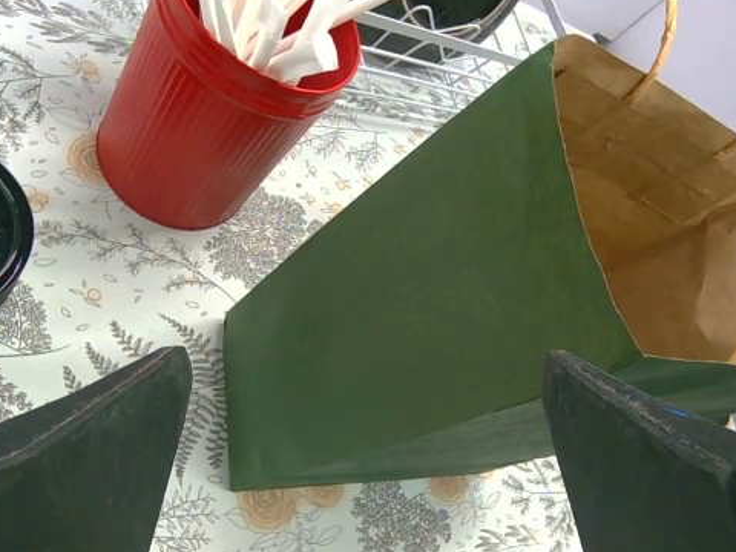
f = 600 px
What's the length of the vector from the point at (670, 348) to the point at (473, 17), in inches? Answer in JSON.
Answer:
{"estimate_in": 14.2}
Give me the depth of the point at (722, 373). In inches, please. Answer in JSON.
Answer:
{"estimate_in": 7.4}
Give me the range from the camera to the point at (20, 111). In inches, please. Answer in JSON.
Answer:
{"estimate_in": 14.6}
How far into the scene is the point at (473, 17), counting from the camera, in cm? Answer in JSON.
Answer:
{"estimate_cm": 55.8}
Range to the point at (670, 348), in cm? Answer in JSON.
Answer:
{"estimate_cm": 34.7}
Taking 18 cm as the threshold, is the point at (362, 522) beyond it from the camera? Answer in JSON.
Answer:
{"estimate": true}
